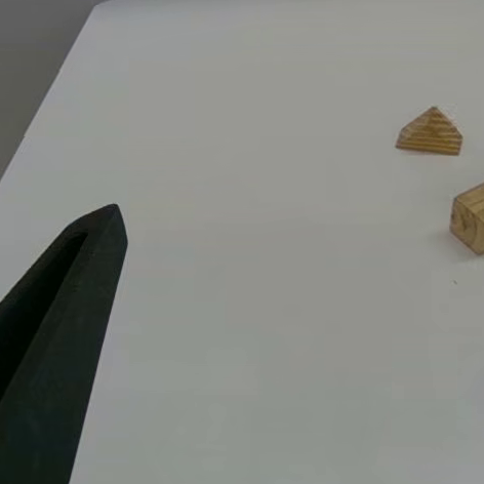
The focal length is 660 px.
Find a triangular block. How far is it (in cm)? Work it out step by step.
Location: (429, 133)
Edges: (404, 126), (460, 133)
Span in pixels = sqrt((460 - 404)^2 + (133 - 126)^2) = 56 px
Actual span ≈ 4.2 cm
Distance from the camera = focal length * actual span / span in pixels = 660 * 4.2 / 56 = 49.5 cm
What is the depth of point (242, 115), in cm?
53.7
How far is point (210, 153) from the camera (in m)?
0.505
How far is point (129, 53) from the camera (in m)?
0.618
